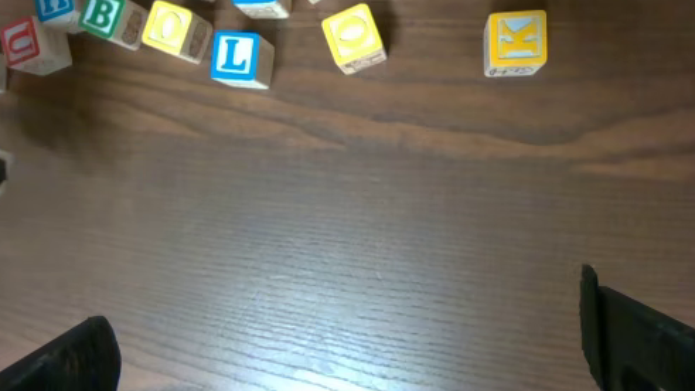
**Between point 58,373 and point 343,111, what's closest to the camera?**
Point 58,373

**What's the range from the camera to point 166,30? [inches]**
11.3 in

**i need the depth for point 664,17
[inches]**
10.4 in

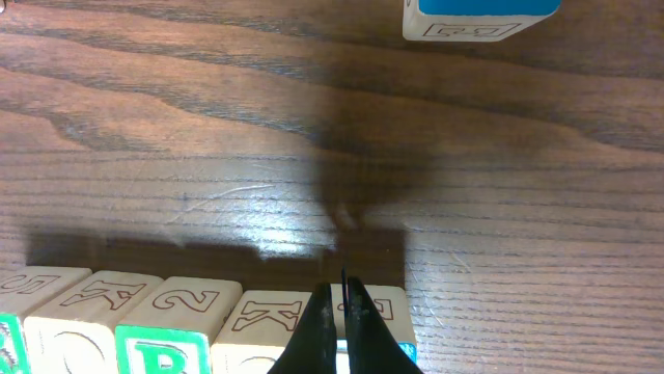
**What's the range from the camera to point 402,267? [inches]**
4.7 in

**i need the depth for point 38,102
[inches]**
4.7 in

